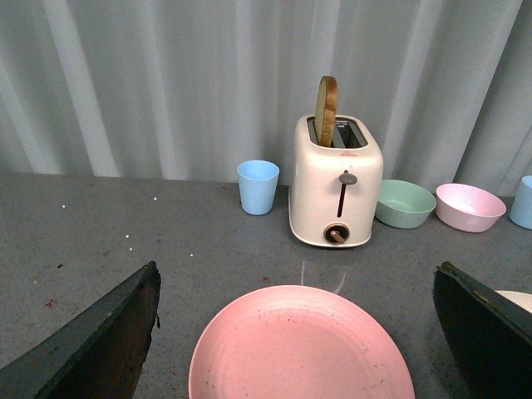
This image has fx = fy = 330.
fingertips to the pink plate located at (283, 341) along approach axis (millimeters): 187
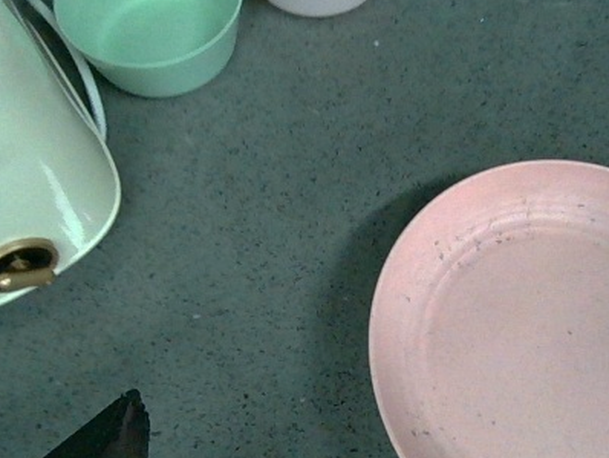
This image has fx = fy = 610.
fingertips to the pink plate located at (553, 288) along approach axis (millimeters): 217
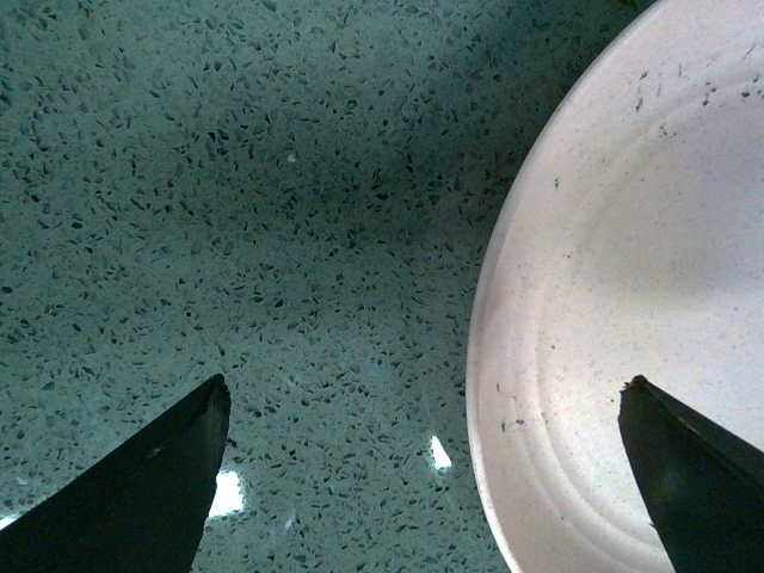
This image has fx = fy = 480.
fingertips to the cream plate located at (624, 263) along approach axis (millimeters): 50
